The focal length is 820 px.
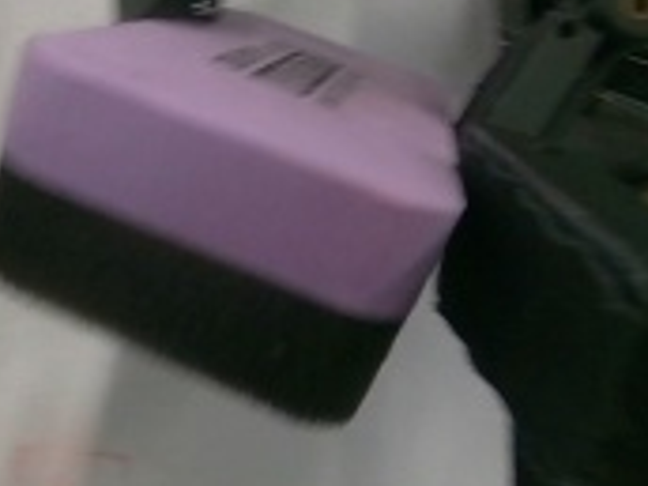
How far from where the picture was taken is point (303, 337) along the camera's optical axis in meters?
0.10

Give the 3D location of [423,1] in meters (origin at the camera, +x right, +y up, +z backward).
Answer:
(0.032, 0.083, -0.296)

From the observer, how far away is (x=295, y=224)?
0.10m

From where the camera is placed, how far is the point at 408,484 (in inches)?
7.74

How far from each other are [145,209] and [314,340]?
26 millimetres

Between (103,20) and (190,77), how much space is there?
14.4cm

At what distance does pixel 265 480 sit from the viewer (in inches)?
7.14

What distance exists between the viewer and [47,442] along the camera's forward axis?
164 mm

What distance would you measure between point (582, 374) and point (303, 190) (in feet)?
0.12

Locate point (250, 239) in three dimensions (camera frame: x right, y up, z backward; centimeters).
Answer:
(-0.9, 0.0, -9.8)

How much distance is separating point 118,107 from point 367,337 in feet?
0.13

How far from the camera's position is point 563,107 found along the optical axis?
0.444ft

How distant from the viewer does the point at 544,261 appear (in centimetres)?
8.7

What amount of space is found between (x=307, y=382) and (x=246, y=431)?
0.09 m

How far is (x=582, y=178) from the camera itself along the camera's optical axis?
0.304 ft

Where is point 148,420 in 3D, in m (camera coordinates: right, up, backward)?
(-0.039, -0.039, -0.176)

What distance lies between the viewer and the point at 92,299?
0.330ft

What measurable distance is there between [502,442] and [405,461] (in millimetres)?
29
